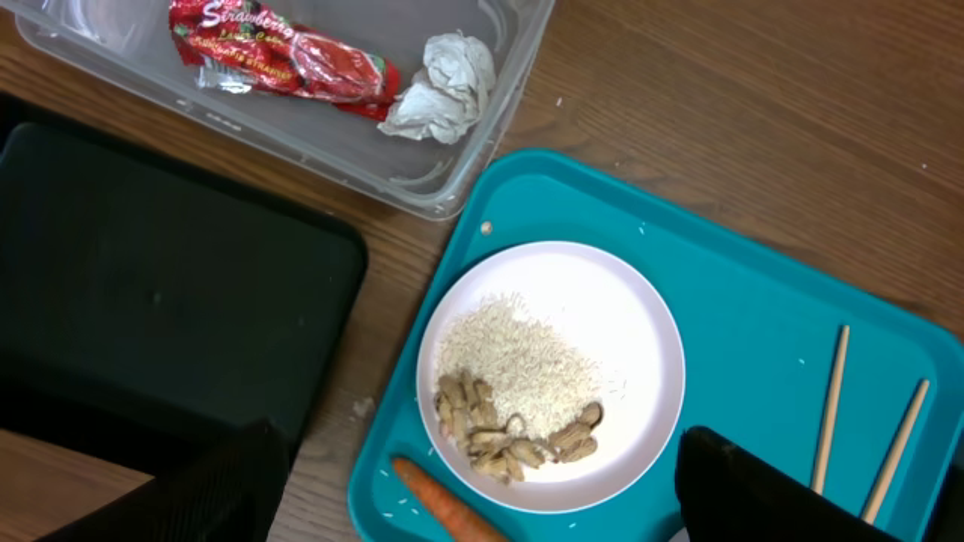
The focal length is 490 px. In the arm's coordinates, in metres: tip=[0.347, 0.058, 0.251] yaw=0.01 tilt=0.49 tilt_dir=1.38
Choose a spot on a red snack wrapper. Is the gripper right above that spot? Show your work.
Red snack wrapper: at (256, 53)
Spot straight below the gripper: (444, 330)
Error right in the picture: about -0.120 m
Error up in the picture: about 0.177 m
Picture right, in the arm's axes = (cos(yaw), sin(yaw)) = (cos(0.01), sin(0.01)) = (1.000, 0.010)
Picture up, in the arm's axes = (-sin(yaw), cos(yaw)) = (-0.010, 1.000)
Move = error right * picture right + error up * picture up = -0.120 * (1.000, 0.010) + 0.177 * (-0.010, 1.000) = (-0.122, 0.176) m
Target = tip + move = (0.347, 0.058) + (-0.122, 0.176) = (0.225, 0.234) m
Distance to move = sqrt((-0.122)^2 + 0.176^2) = 0.214 m
Lined up (within 0.02 m)? 0.214 >= 0.02, so no
